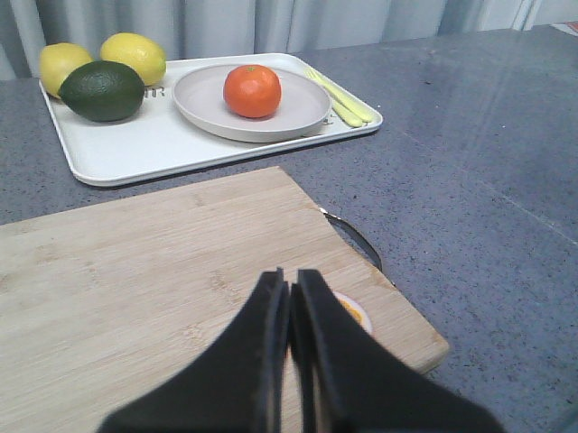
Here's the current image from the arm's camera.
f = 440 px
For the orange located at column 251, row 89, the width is 0.069m.
